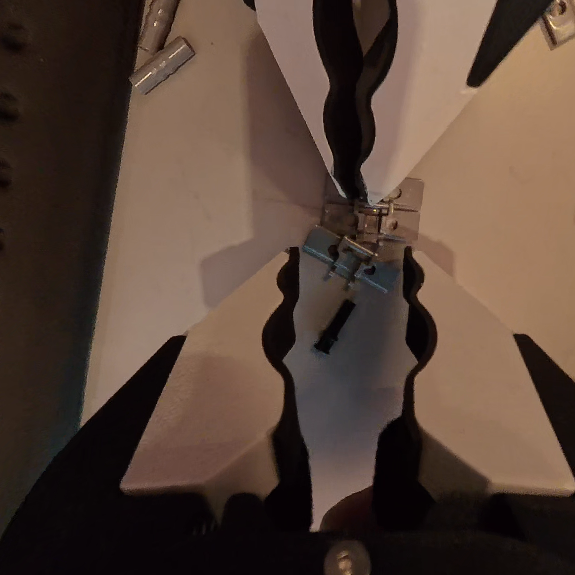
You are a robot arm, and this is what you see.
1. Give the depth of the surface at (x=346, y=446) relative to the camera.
17 cm
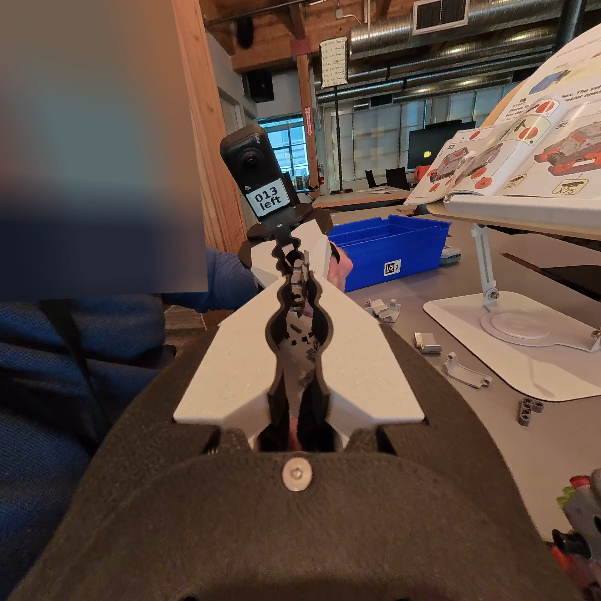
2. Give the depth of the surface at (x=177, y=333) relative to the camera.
206 cm
